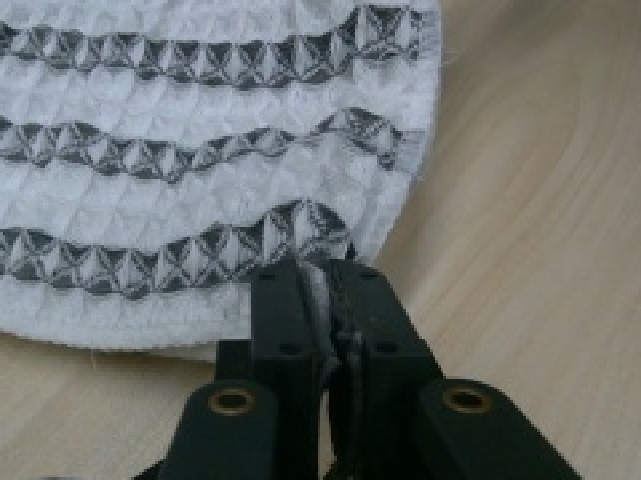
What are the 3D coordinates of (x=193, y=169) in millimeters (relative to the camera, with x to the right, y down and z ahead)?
(-32, -18, 145)

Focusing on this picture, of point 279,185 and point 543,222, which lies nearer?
point 279,185

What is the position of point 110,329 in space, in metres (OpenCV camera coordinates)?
(-0.049, 0.021, 0.130)

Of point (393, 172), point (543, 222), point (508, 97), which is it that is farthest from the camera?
point (508, 97)

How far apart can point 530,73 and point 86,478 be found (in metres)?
0.161

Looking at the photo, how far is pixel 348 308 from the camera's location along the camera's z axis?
0.087 meters

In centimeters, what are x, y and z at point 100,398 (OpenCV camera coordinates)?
(-5.0, 3.6, 12.6)

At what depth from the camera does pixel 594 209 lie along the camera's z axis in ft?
0.504

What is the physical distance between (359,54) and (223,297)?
0.072m

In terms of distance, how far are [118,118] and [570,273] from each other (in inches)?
4.90

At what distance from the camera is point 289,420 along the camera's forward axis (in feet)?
0.247

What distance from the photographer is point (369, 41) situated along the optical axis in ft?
0.480

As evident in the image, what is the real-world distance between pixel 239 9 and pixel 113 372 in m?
0.114

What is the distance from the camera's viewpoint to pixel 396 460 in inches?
3.00

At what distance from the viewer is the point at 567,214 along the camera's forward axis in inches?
6.02

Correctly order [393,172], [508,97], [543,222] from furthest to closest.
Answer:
[508,97]
[543,222]
[393,172]

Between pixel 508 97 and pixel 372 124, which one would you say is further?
pixel 508 97

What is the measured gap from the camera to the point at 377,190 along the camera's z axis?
0.124 metres

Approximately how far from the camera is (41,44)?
174mm

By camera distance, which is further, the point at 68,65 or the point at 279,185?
the point at 68,65

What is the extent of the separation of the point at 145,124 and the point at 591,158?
121mm

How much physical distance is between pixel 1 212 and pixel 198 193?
55 millimetres

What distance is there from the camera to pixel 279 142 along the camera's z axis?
0.144m
